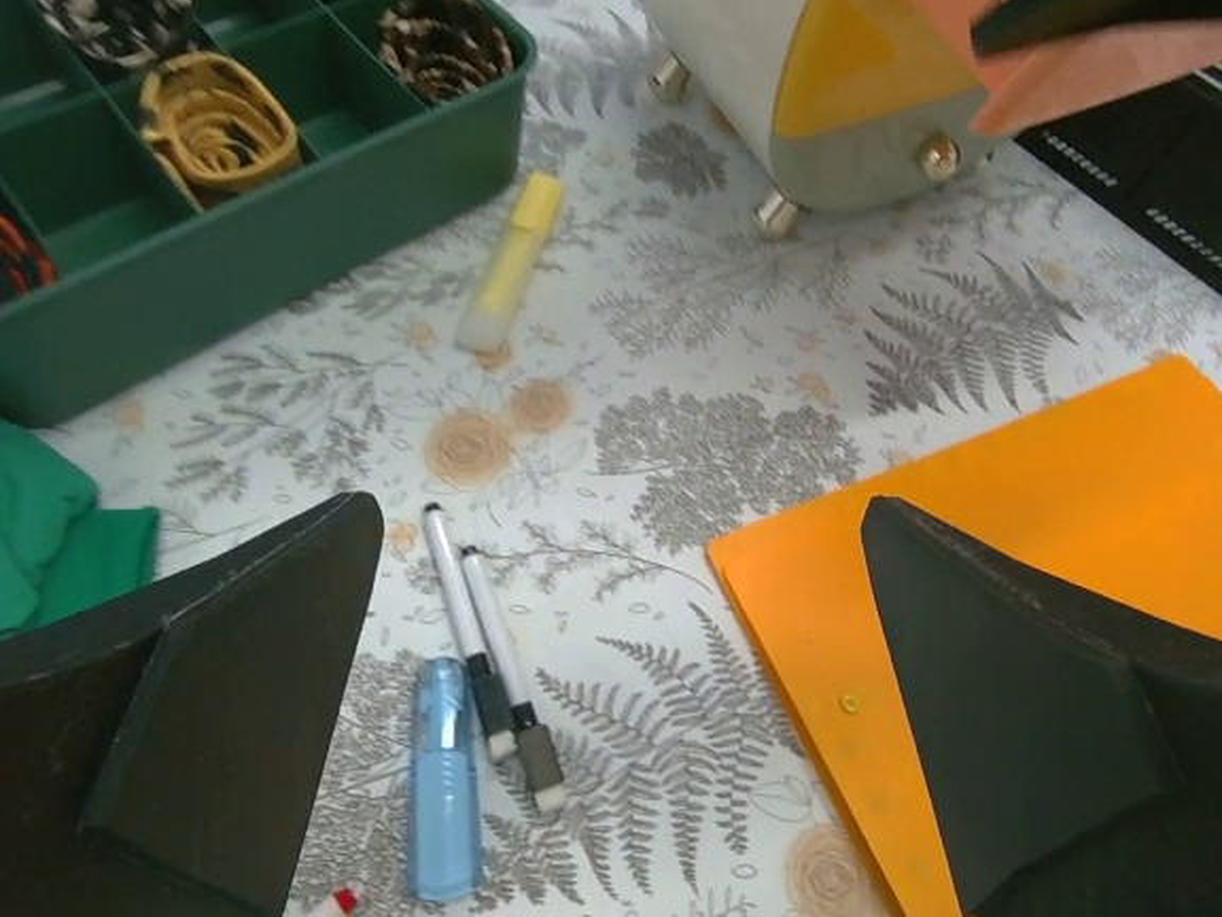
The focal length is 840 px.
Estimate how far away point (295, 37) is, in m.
0.43
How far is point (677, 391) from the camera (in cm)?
42.1
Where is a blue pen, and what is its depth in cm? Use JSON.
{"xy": [444, 843], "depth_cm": 29.7}
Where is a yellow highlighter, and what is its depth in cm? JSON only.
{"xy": [497, 302], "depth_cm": 42.1}
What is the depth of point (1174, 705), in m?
0.07
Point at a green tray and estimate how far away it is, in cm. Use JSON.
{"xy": [162, 279], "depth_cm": 34.6}
